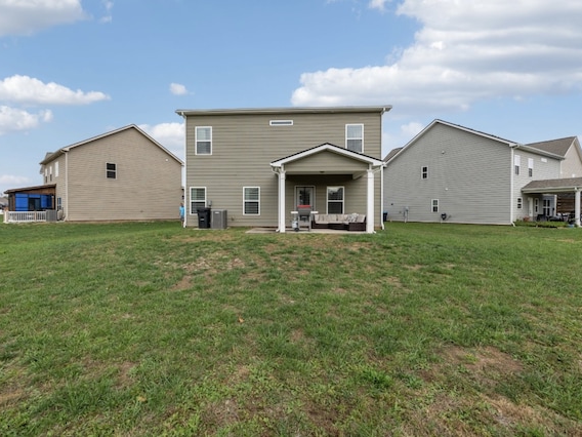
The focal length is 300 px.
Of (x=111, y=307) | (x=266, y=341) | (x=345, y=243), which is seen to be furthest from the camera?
(x=345, y=243)

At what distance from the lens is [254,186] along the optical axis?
49.5 feet

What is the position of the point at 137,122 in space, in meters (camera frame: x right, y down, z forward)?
(-11.91, -7.43, 22.37)

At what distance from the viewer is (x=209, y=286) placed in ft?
16.5

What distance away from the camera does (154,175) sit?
77.6ft

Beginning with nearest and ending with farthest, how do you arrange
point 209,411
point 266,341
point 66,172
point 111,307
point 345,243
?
point 209,411, point 266,341, point 111,307, point 345,243, point 66,172

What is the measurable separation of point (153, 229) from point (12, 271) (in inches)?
353

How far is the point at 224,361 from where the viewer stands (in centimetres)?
277

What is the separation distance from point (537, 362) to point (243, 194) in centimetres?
1335

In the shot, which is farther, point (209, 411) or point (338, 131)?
point (338, 131)

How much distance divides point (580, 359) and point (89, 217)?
24.4m

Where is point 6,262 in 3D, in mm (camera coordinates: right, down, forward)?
(-6685, 1021, 6635)

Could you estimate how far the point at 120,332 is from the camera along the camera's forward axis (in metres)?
3.29

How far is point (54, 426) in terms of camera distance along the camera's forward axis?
1952 millimetres

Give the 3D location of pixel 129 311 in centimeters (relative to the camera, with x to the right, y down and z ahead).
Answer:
(-221, 127, 394)

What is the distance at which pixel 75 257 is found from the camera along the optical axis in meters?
6.93

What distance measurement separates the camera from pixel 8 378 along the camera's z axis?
2467mm

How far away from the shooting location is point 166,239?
30.5 feet

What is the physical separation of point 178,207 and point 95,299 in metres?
22.1

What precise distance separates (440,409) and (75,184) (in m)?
24.2

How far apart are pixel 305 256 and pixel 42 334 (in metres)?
5.01

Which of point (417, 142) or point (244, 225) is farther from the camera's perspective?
point (417, 142)

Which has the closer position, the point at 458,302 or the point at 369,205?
the point at 458,302
